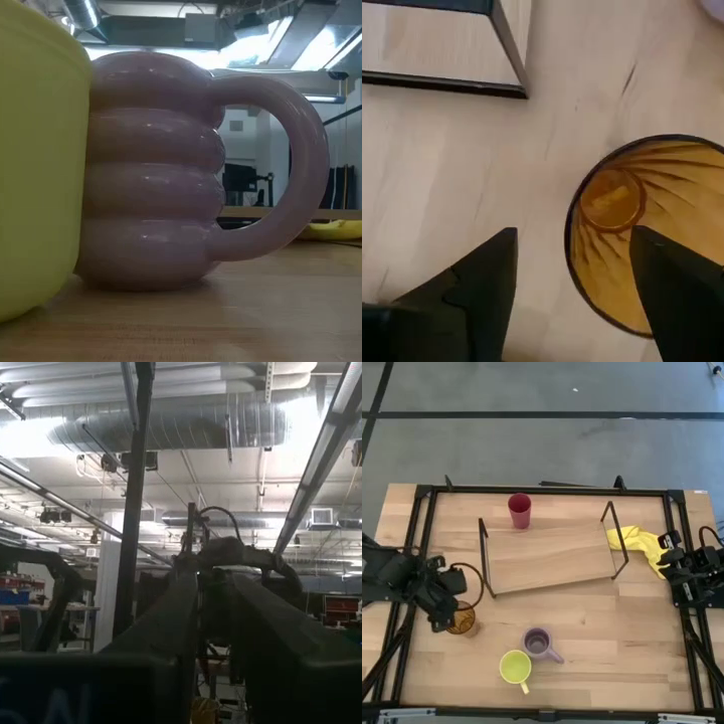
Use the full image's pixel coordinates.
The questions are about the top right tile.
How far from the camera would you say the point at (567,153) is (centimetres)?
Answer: Depth: 29.6 centimetres.
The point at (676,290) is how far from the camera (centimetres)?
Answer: Estimated at 7.1 centimetres.
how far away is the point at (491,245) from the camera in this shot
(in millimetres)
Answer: Maybe 87 millimetres.
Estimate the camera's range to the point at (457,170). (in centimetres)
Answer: Maybe 30.0 centimetres.
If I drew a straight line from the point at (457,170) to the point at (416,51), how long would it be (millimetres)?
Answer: It's about 106 millimetres.
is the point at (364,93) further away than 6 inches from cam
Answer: Yes
